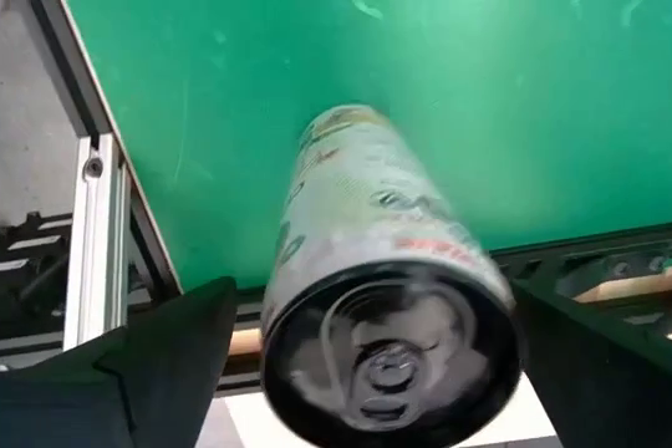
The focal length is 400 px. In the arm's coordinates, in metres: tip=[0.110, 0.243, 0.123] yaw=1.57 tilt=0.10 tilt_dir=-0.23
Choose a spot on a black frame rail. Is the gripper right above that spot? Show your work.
Black frame rail: pixel (71, 69)
Spot straight below the gripper: (372, 294)
Error right in the image: about -0.139 m
Error up in the image: about 0.048 m
Image right, in the arm's axes = (cos(yaw), sin(yaw)) = (cos(1.57), sin(1.57)) = (0.001, 1.000)
Image up, in the arm's axes = (-sin(yaw), cos(yaw)) = (-1.000, 0.001)
Move = error right * image right + error up * image up = -0.139 * (0.001, 1.000) + 0.048 * (-1.000, 0.001) = (-0.048, -0.139) m
New position = tip + move = (0.110, 0.243) + (-0.048, -0.139) = (0.062, 0.104) m
Length of the move = sqrt((-0.048)^2 + (-0.139)^2) = 0.147 m
Lined up (within 0.02 m)? 0.147 >= 0.02, so no
